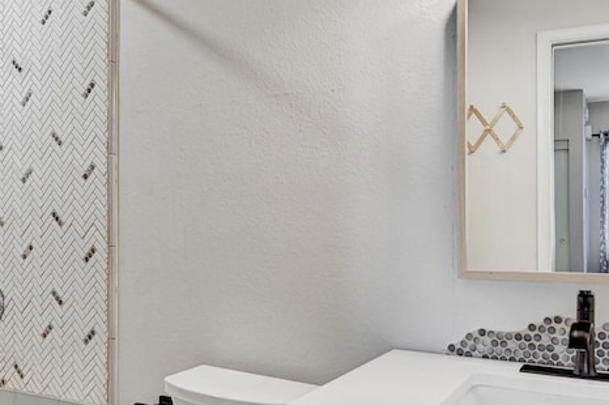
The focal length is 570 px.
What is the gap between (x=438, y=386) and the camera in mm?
1064

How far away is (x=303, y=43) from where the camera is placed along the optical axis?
1.54 m

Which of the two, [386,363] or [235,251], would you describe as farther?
[235,251]

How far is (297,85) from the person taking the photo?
1.54 meters

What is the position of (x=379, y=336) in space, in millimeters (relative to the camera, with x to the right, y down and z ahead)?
(186, 331, 1400)

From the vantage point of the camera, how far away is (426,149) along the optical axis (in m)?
1.36

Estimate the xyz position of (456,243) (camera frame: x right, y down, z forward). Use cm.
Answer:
(35, 10, 131)

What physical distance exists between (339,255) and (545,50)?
68 centimetres

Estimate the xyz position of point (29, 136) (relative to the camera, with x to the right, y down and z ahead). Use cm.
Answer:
(-92, -22, 197)

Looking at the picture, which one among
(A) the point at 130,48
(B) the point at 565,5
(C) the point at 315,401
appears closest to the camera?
(C) the point at 315,401

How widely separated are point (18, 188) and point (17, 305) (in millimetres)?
396

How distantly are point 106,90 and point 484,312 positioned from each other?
1.31 m

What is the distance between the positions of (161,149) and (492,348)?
3.59 ft

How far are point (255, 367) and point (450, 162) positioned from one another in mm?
762

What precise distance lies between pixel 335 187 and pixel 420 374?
533 mm

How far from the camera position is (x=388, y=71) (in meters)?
1.41

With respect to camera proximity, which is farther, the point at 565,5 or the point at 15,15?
the point at 15,15

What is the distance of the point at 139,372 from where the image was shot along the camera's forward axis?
69.0 inches

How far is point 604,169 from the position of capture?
3.85ft

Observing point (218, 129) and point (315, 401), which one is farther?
point (218, 129)

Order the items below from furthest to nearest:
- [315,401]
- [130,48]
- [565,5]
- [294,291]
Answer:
[130,48]
[294,291]
[565,5]
[315,401]

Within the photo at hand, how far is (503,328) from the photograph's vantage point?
1251mm

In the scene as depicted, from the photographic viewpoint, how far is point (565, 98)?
1.22 m
